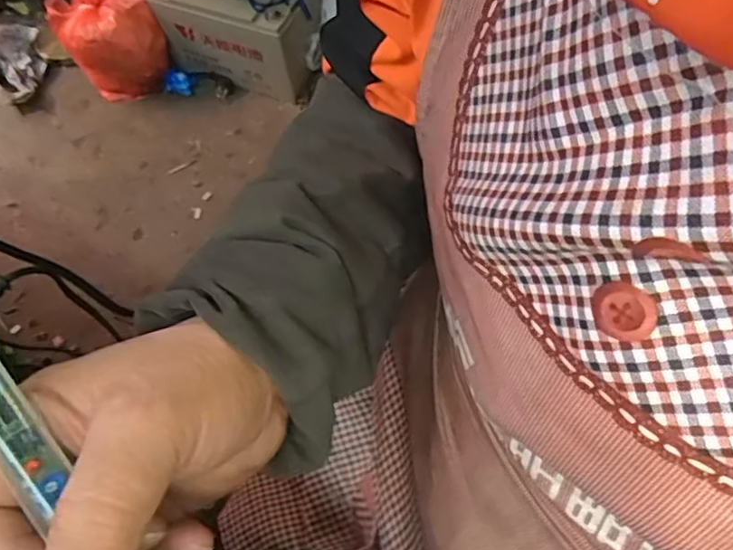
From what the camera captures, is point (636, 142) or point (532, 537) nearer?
point (636, 142)

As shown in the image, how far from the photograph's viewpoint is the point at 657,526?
0.194 meters

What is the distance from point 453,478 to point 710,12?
236 mm

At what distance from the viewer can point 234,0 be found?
1.386 m

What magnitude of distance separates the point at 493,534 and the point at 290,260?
0.508 ft

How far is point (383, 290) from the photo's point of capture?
0.318 m

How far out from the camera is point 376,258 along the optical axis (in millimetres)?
322

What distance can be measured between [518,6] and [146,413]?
0.574ft

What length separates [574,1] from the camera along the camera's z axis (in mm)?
161

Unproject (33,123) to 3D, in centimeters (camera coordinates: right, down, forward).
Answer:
(-80.7, -36.9, 156.1)

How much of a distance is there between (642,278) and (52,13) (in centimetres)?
165.1

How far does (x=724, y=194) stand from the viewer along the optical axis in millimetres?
130

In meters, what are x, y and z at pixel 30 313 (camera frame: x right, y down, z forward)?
(-0.695, 0.079, 1.343)

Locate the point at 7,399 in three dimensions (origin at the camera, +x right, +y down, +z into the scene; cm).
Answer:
(-12.2, 4.2, 22.2)

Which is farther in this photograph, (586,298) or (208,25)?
(208,25)

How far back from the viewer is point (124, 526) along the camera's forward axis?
19.5cm

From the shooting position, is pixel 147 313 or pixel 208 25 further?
pixel 208 25

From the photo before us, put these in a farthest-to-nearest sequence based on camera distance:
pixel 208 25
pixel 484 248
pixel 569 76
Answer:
1. pixel 208 25
2. pixel 484 248
3. pixel 569 76

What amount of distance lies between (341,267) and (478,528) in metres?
0.137

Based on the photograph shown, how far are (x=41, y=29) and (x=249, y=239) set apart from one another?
5.874 ft

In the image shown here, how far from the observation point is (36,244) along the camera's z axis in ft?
4.577

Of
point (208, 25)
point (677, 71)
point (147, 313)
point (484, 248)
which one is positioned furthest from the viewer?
point (208, 25)

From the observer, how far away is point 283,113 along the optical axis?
5.058 feet
